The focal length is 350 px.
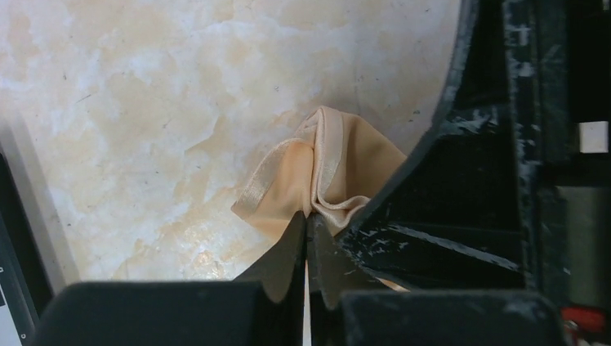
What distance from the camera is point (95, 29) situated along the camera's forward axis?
0.19 m

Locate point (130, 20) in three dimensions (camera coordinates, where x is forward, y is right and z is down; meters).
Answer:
(0.186, -0.092, -0.080)

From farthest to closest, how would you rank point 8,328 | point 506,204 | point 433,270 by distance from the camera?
1. point 8,328
2. point 433,270
3. point 506,204

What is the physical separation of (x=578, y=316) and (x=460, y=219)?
0.126ft

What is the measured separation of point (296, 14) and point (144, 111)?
9.4 centimetres

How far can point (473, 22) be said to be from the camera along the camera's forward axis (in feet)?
0.26

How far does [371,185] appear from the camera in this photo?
6.37 inches

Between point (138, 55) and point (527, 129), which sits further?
point (138, 55)

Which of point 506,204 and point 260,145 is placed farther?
point 260,145

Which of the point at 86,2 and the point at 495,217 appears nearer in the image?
the point at 495,217

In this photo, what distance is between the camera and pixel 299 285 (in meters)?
0.08

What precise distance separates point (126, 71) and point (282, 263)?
0.501 ft

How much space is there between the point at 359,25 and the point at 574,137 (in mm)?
123

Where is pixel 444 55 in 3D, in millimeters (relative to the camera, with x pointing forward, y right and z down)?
(170, 68, -57)

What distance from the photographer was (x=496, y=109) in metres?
0.08

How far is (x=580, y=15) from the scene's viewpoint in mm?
67

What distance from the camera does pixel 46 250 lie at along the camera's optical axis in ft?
0.64

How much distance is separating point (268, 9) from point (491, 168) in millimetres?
135

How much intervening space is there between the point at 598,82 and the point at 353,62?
0.382ft

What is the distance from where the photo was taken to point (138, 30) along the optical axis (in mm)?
186

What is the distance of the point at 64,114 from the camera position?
0.19m

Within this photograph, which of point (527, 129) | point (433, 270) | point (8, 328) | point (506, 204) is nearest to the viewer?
point (527, 129)

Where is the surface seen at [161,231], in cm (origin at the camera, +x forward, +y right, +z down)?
(18.9, -7.7, 3.1)
